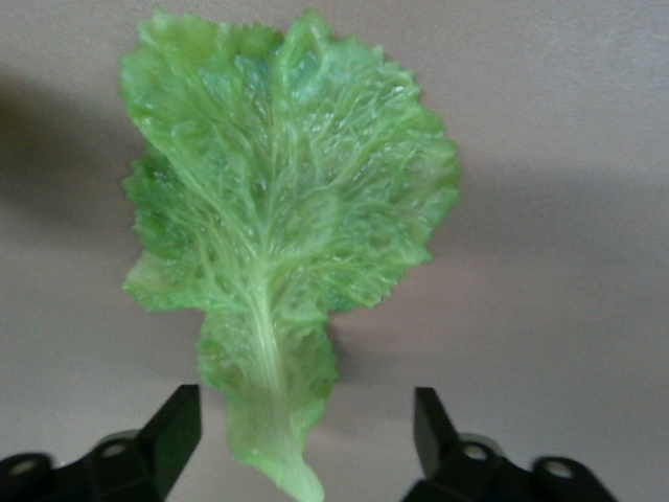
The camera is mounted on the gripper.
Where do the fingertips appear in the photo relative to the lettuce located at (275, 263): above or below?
below
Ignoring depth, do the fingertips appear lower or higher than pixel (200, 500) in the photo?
higher
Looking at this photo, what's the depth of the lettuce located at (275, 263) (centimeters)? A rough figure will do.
14 cm
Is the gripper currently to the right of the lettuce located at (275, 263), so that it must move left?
yes
